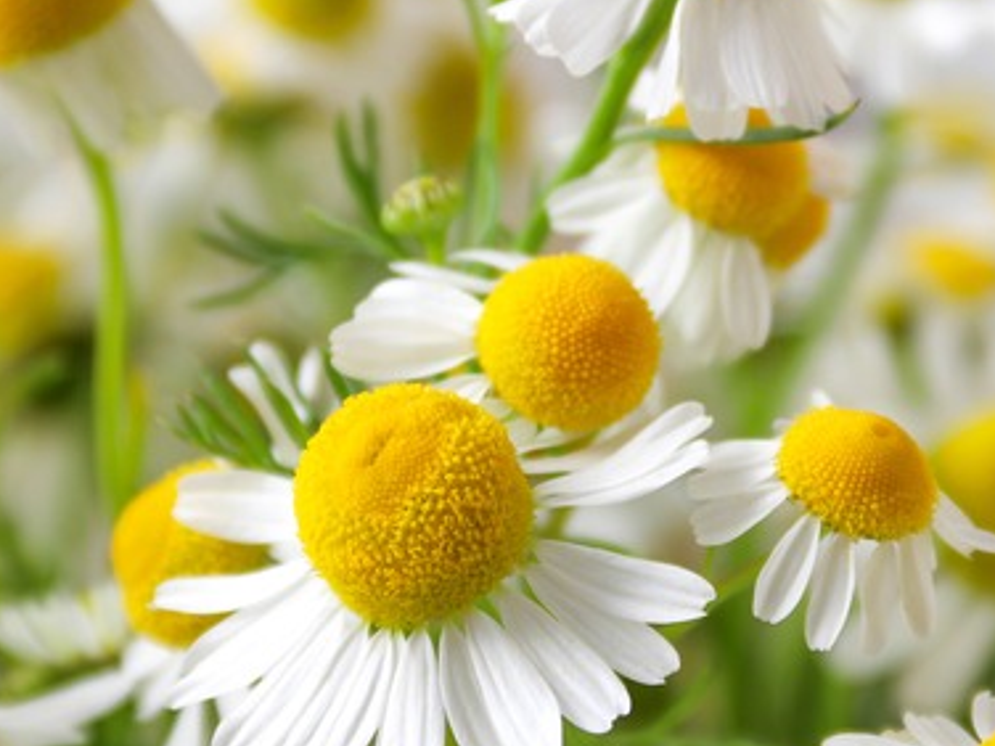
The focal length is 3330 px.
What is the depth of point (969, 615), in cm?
16.7
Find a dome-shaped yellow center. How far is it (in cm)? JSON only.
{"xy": [411, 503], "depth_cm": 11.3}
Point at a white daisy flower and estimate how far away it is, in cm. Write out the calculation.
Position in the image: (427, 596)
Opposite edges: (189, 649), (702, 580)
Size in the image = √((702 - 189)² + (649 - 580)²) = 518 px
True size ≈ 1.8 cm
Depth = focal length × true size / size in the image = 3330 × 1.8 / 518 = 11.6 cm
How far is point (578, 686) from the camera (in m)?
0.114
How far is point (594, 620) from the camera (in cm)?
11.7
